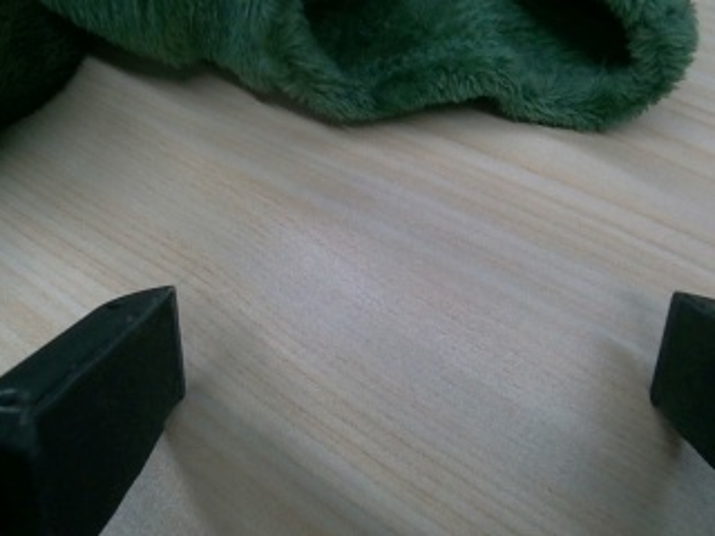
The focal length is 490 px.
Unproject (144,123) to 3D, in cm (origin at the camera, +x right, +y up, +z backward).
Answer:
(-5.8, 3.9, -13.3)

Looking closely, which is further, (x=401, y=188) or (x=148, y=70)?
(x=148, y=70)

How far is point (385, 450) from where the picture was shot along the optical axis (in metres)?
0.09

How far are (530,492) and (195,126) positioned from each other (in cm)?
11.8

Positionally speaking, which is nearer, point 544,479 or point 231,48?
point 544,479

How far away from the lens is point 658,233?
114mm

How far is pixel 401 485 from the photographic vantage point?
3.57 inches

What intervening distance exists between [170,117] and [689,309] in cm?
12.8

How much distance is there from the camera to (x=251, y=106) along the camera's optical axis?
0.442 ft

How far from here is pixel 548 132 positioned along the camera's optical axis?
128mm

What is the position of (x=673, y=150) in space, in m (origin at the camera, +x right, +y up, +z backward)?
(0.083, 0.031, -0.125)

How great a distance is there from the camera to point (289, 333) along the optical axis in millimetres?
105

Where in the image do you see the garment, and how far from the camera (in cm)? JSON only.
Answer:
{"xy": [421, 45], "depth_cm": 12.9}

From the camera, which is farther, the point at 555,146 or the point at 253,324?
the point at 555,146

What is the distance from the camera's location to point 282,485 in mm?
91

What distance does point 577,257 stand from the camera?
0.11m

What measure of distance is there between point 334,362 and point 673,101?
118mm

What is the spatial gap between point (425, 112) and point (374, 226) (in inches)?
1.54
